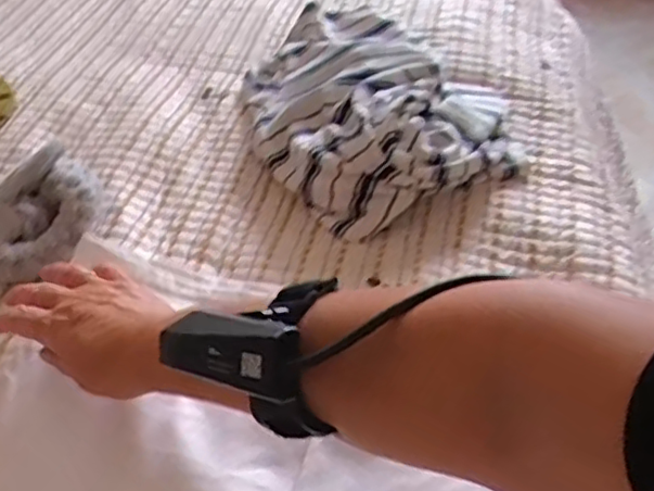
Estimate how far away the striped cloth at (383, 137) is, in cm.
66.4
